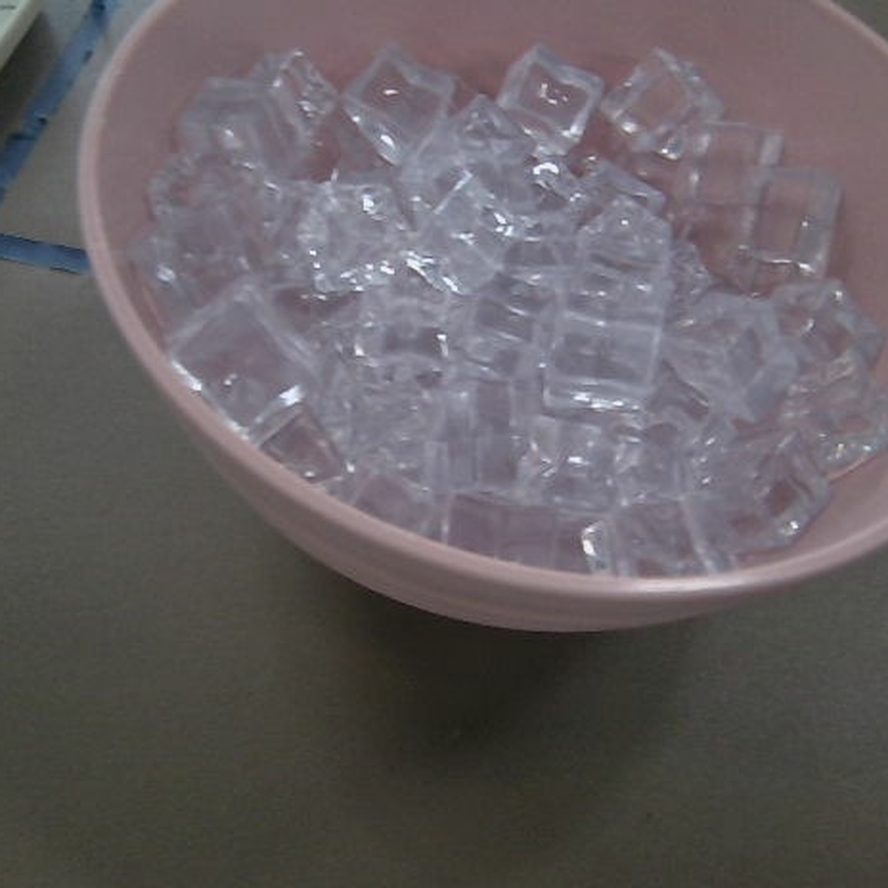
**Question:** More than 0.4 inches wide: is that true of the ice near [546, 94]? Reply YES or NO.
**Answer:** YES.

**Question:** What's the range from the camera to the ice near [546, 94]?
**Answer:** 10 inches.

